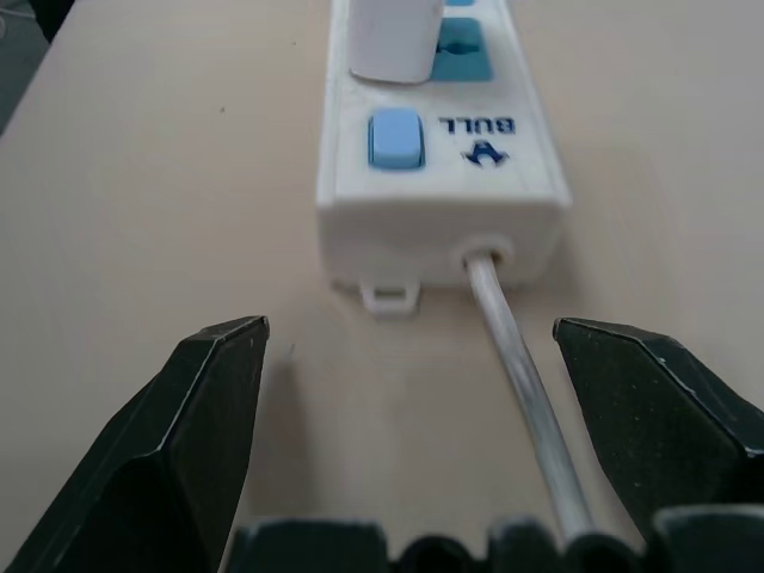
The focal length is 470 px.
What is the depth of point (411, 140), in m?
0.106
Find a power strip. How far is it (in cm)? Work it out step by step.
Location: (438, 172)
Opposite edges: (320, 157), (556, 157)
Size in the image = 556 − 320 = 236 px
Real size ≈ 5.6 cm
Depth = focal length × real size / size in the image = 470 × 5.6 / 236 = 11.2 cm
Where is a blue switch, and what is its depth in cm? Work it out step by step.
Location: (396, 148)
Opposite edges: (369, 139), (421, 139)
Size in the image = 421 − 369 = 52 px
Real size ≈ 1.2 cm
Depth = focal length × real size / size in the image = 470 × 1.2 / 52 = 10.8 cm
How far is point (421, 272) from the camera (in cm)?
11.8
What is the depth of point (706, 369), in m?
0.068
